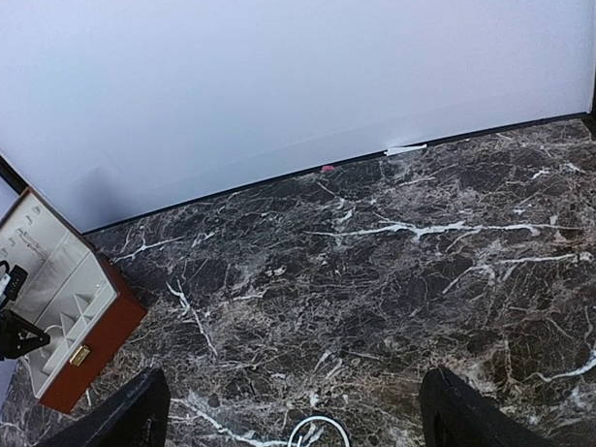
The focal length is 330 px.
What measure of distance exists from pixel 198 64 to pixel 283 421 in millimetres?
449

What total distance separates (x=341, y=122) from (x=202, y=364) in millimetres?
373

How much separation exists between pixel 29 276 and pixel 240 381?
1.496 ft

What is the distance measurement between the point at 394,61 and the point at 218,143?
0.978ft

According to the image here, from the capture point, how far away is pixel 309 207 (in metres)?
0.452

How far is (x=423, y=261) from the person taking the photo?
329mm

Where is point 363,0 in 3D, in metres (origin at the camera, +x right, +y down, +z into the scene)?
(0.079, -0.262, 0.326)

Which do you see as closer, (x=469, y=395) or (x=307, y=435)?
(x=469, y=395)

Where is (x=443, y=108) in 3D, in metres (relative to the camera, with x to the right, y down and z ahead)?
(0.205, -0.162, 0.420)

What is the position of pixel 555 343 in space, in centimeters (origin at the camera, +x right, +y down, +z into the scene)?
(22.4, 10.4, 21.5)

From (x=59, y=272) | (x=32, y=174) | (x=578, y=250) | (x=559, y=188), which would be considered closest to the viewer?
(x=578, y=250)

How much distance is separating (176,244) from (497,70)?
553 millimetres

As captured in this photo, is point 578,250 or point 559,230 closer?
point 578,250

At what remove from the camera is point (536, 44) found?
316mm

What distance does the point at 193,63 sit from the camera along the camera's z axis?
412mm

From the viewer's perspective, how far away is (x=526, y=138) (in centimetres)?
36.7

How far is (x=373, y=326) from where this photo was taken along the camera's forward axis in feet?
1.009

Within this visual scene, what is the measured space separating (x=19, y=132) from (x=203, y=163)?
0.451 meters

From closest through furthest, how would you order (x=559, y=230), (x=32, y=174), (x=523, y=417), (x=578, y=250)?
(x=523, y=417) → (x=578, y=250) → (x=559, y=230) → (x=32, y=174)

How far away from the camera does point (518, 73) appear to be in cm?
35.4

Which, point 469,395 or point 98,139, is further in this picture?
point 98,139

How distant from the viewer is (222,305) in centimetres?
40.1

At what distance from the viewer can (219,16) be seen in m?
0.358
